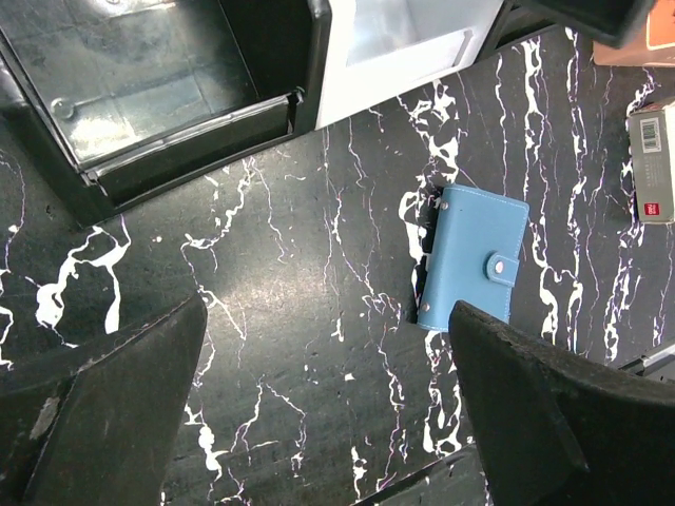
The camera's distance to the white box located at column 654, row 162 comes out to 396 mm.
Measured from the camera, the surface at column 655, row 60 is 381 mm away.
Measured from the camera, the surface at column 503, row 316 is 316 mm away.
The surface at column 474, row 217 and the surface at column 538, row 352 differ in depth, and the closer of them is the surface at column 538, row 352.
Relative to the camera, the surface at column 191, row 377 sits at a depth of 137 mm.
